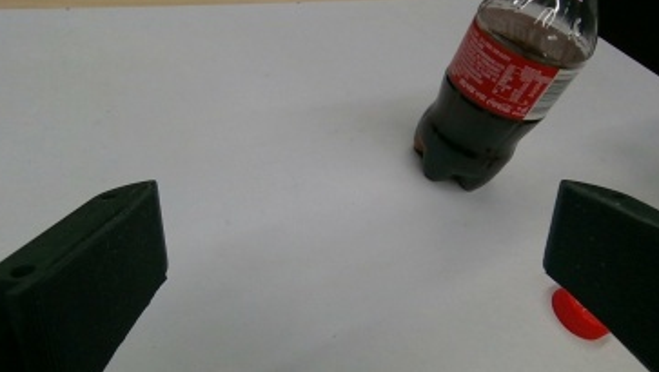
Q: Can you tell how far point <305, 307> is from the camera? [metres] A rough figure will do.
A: 0.19 metres
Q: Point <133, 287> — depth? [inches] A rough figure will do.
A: 3 inches
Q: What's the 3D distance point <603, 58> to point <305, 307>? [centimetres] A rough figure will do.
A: 49 centimetres
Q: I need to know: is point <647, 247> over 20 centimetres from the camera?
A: No
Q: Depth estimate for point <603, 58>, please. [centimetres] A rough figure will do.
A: 47 centimetres
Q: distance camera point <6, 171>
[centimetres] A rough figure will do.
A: 20 centimetres
